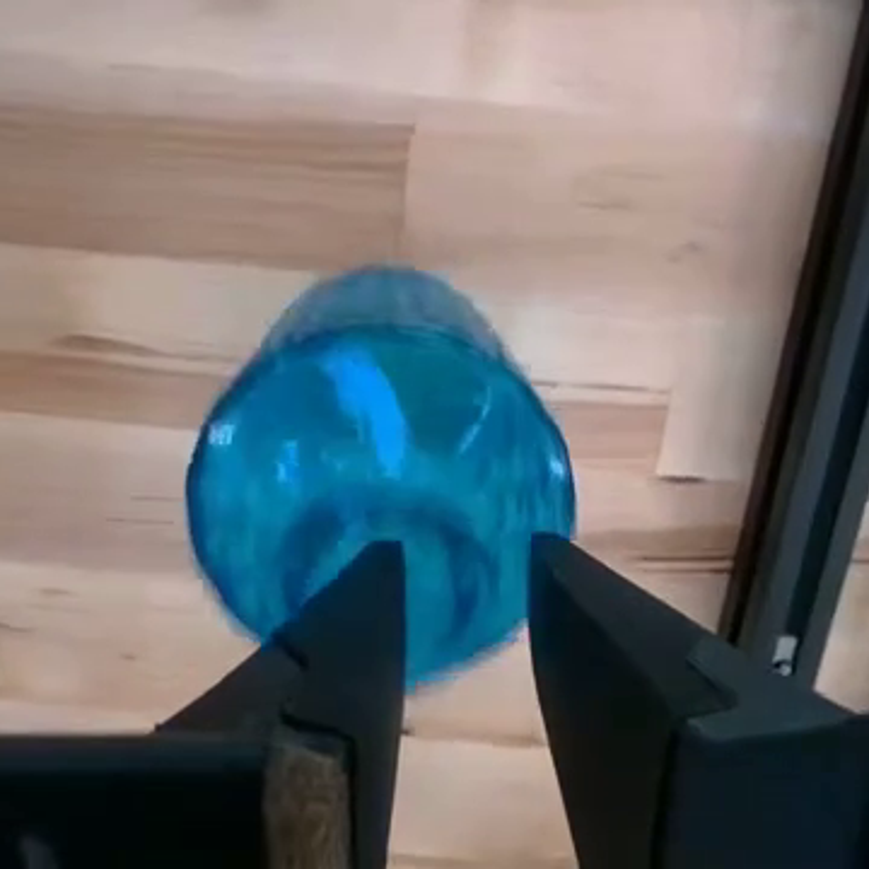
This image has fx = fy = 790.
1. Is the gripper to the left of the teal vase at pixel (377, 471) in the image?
No.
